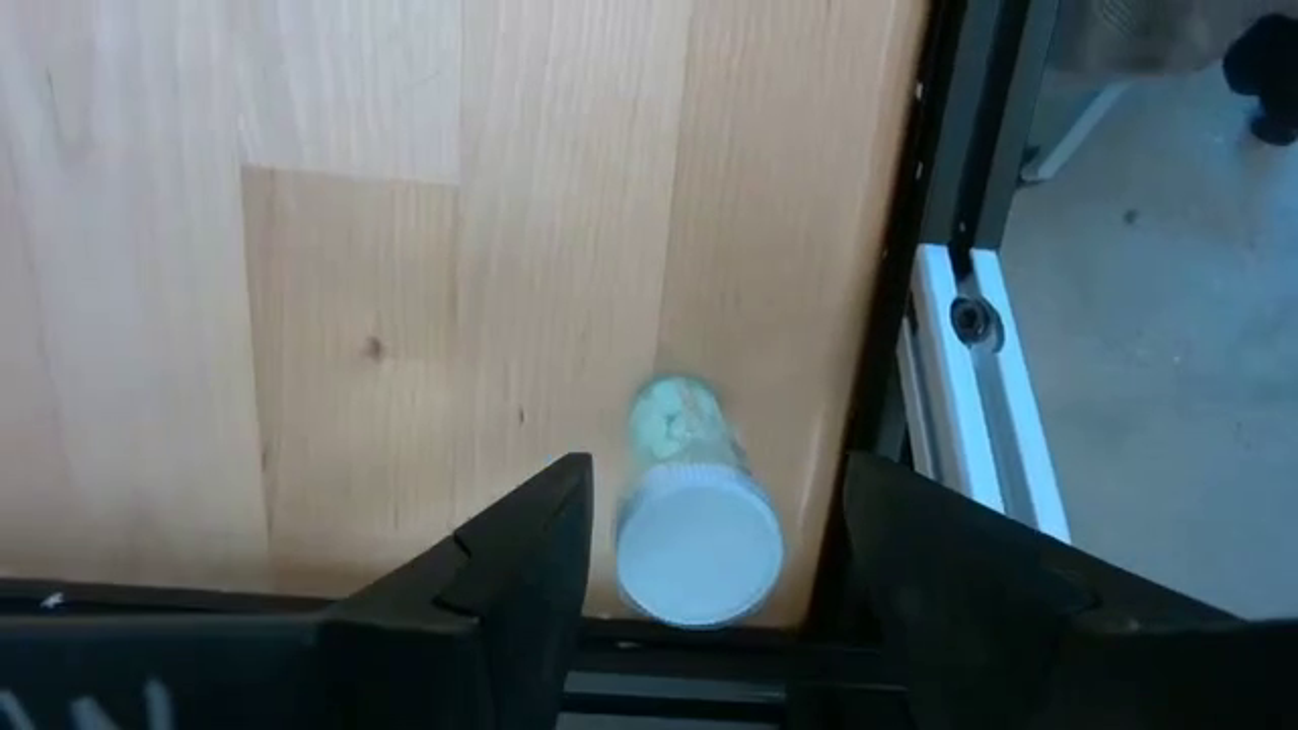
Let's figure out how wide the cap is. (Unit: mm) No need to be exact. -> About 25mm, judging by the image.
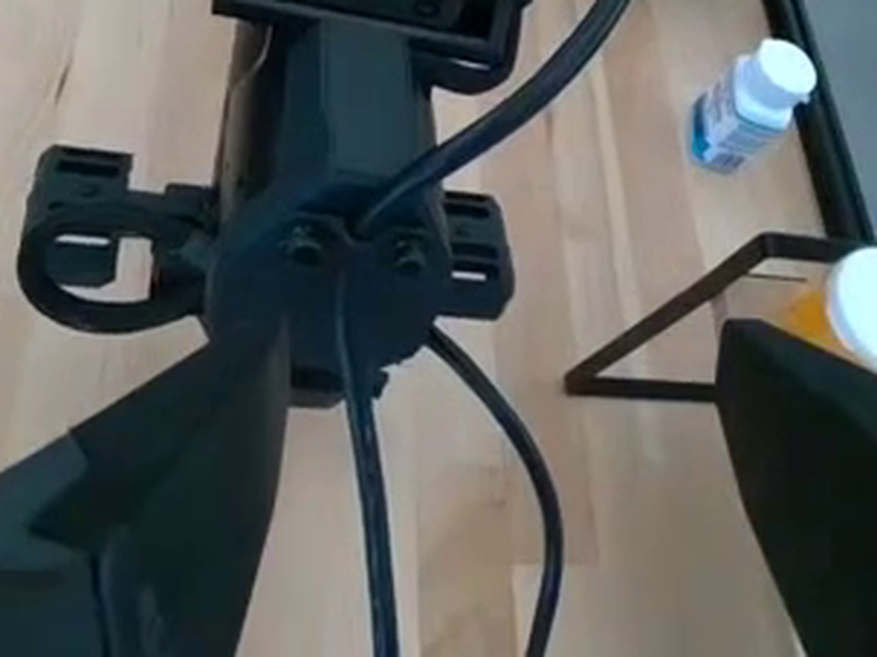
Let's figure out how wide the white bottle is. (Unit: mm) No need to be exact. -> About 47mm, judging by the image.
